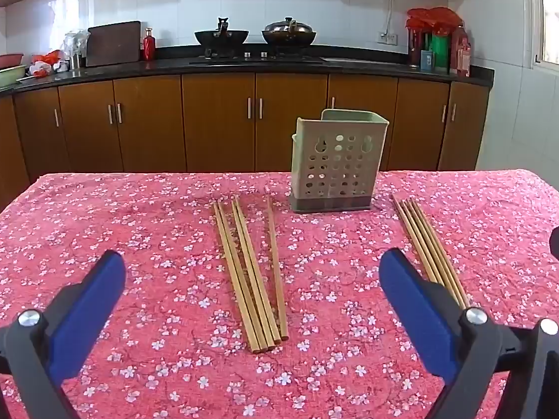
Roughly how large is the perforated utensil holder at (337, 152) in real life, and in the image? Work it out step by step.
Physical size ≈ 15.9 cm
Edges: (336, 210), (341, 109)
Apparent size = sqrt((341 - 336)^2 + (210 - 109)^2) = 101 px
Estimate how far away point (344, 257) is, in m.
0.359
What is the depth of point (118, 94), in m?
1.527
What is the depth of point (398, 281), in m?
0.097
